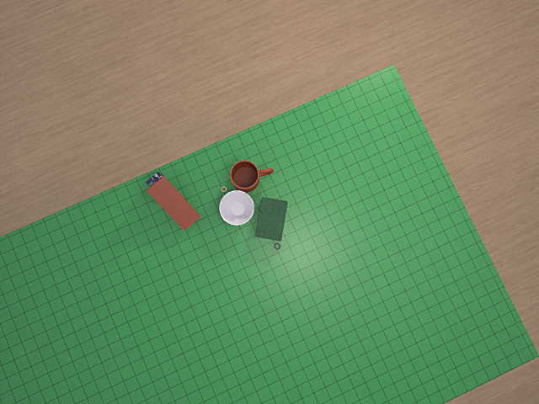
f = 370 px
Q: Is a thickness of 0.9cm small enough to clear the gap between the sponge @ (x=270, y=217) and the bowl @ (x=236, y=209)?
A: yes
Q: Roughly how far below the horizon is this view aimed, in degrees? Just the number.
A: 85
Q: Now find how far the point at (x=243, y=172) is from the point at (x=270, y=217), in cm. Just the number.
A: 13.8
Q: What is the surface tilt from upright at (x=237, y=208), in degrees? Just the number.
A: 89
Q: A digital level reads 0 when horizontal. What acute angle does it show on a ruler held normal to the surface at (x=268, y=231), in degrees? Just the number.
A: 90
